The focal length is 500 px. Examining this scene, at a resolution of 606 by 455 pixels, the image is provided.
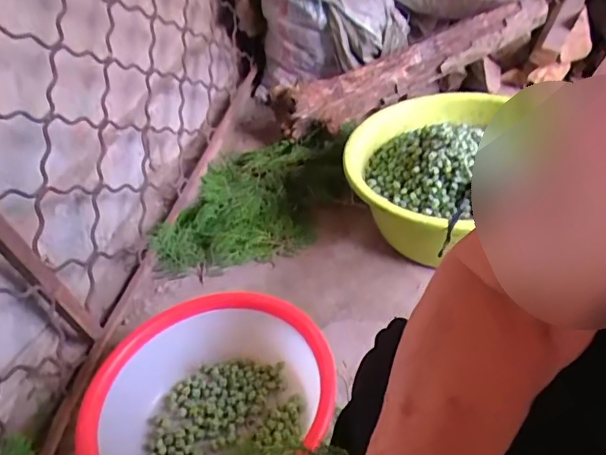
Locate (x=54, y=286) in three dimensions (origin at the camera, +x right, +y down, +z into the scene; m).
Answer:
(-0.408, 0.097, 0.834)

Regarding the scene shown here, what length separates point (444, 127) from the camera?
1005 millimetres

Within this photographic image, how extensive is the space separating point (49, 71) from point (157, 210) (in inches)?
17.07

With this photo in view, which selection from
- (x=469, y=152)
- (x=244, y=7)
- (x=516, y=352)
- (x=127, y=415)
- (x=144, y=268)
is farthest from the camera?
(x=244, y=7)

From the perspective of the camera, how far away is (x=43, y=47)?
32.52 inches

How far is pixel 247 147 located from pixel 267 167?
5.79 inches

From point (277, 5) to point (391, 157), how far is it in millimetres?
763

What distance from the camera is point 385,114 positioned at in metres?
1.112

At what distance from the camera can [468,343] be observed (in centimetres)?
28.3

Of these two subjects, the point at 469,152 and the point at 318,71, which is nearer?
the point at 469,152

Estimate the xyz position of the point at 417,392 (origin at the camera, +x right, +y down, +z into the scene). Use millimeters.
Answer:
(64, 92, 280)

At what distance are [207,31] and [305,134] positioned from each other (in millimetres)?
535

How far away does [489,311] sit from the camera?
287 millimetres

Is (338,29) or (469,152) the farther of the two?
(338,29)

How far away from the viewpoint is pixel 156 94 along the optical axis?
1.212 m

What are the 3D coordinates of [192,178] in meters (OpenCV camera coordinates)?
(-0.270, -0.119, 1.227)

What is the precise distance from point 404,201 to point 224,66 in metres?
0.964

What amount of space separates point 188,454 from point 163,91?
2.783ft

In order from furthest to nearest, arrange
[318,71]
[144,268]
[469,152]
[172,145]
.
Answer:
[318,71], [172,145], [144,268], [469,152]

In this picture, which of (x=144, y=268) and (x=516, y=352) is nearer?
(x=516, y=352)

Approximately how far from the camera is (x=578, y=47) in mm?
1239

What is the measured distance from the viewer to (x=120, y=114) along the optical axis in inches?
47.01

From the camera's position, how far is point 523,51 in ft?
4.363
